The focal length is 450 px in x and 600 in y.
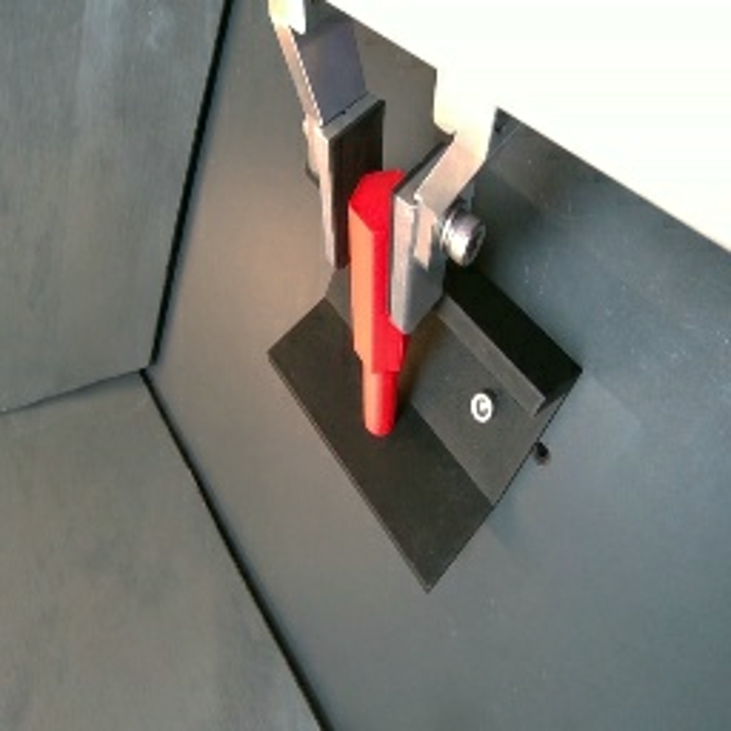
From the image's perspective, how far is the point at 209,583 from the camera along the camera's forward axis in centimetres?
32.5

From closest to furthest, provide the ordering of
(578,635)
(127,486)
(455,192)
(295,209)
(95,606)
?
(455,192) → (578,635) → (295,209) → (95,606) → (127,486)

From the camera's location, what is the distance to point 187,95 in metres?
0.297

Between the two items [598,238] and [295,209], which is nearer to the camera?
[598,238]

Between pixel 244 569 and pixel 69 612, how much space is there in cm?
13.2

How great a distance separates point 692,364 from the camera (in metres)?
0.151

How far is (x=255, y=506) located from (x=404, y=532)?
6.17 inches

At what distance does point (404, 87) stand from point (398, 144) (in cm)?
1.9

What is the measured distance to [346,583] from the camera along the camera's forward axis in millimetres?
266

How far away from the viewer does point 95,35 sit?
0.284 meters

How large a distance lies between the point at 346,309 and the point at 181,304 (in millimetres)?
179

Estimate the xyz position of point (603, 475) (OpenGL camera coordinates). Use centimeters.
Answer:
(9.6, -3.2, -17.2)

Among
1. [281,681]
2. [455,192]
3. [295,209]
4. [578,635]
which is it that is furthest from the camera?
[281,681]

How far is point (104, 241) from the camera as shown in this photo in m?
0.338

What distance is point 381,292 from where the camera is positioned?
14.8 centimetres

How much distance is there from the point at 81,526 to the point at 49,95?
241mm

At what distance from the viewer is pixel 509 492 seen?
0.197 meters

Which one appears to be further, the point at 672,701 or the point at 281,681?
the point at 281,681

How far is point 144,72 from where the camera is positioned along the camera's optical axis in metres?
0.292

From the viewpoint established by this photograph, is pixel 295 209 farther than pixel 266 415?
No

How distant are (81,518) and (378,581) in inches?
10.17

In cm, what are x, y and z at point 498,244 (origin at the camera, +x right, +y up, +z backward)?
(6.0, 3.9, -18.9)

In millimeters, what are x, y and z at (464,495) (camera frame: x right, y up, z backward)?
(47, -43, -197)
